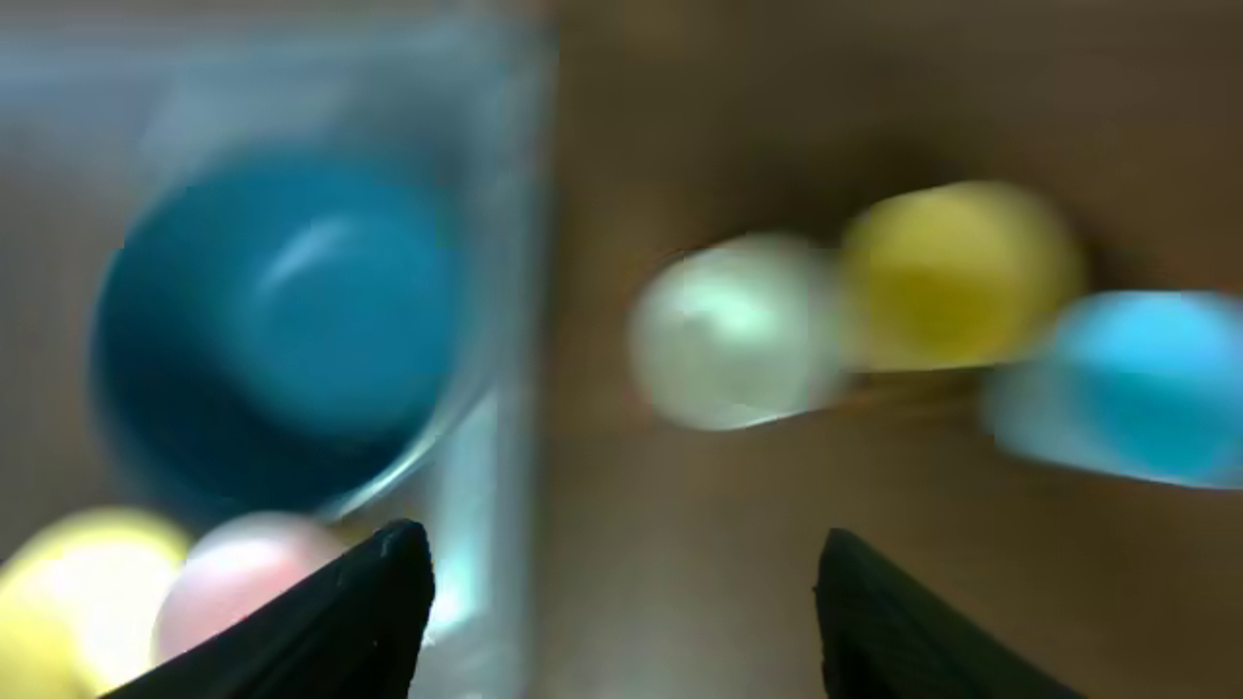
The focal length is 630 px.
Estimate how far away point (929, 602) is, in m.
0.071
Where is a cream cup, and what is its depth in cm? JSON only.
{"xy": [737, 331], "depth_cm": 27.6}
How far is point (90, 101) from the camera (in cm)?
42.3
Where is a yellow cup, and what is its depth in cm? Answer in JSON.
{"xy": [962, 274], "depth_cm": 27.0}
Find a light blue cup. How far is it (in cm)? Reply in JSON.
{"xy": [1146, 379], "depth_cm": 25.3}
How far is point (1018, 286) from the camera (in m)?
0.265
